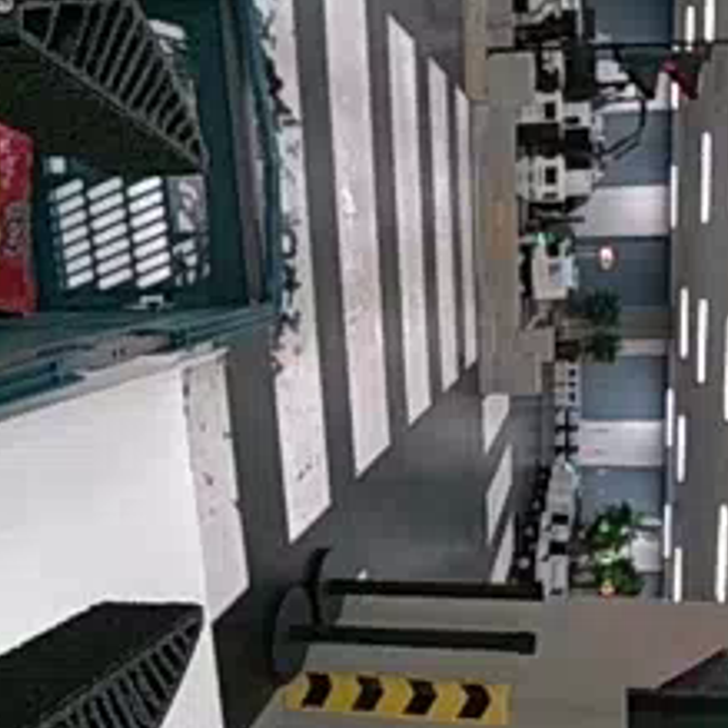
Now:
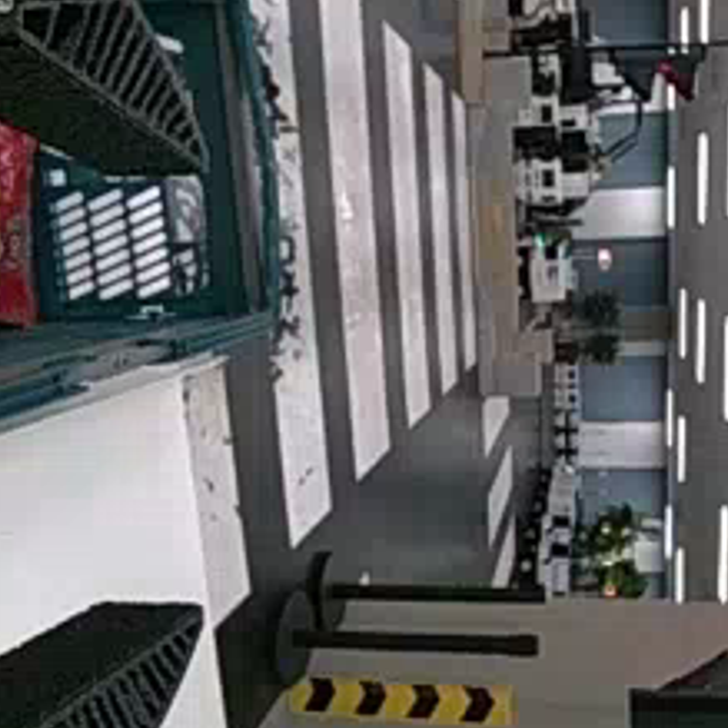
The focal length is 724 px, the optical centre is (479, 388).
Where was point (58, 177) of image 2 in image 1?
[58, 164]
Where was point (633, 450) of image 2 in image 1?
[632, 449]
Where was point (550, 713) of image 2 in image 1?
[547, 710]
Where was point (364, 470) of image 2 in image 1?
[363, 466]
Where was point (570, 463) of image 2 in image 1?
[569, 461]
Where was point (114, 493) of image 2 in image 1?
[112, 486]
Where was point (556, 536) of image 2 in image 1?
[555, 534]
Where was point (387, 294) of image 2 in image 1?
[388, 290]
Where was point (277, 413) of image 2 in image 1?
[277, 408]
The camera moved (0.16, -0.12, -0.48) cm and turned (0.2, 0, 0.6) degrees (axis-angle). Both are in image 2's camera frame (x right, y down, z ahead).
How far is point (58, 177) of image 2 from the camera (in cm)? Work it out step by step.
In image 1: (58, 164)
Lens distortion: small
Without the rotation = (58, 164) rotated by (-0.2, 0, -0.6) degrees = (56, 171)
Disparity in y = 171 - 177 = -6 px, too small to triangulate
Depth by eye ≈ 44.5 cm
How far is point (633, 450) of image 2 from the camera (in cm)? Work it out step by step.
In image 1: (632, 449)
Lens distortion: small
Without the rotation = (632, 449) rotated by (-0.2, 0, -0.6) degrees = (633, 450)
Disparity in x = 633 - 633 = 0 px, too small to triangulate
Depth by eye ≈ 1261.2 cm
